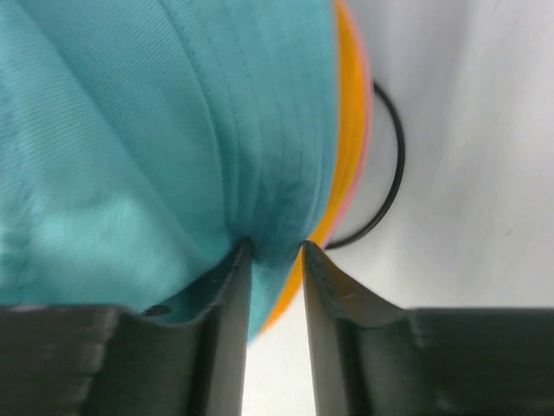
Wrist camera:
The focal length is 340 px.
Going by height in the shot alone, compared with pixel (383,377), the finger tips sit higher.
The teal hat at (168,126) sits 2.5 in from the gripper's fingertips.
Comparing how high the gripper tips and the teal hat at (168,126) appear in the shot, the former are lower.
